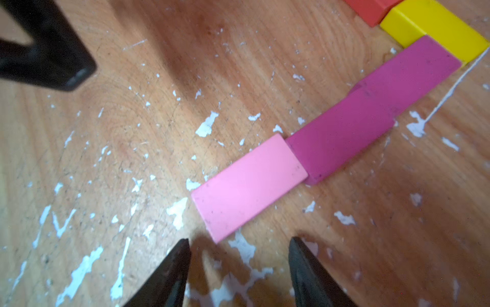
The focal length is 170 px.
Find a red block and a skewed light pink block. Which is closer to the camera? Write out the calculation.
Red block: pixel (373, 17), depth: about 13.2 cm
Skewed light pink block: pixel (268, 172), depth: about 9.9 cm
Comparison: 9.9 < 13.2
Answer: skewed light pink block
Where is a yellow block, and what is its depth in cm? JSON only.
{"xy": [417, 18], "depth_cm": 12.1}
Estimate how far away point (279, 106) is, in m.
0.125
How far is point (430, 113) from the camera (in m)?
0.118
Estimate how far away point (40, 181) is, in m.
0.120
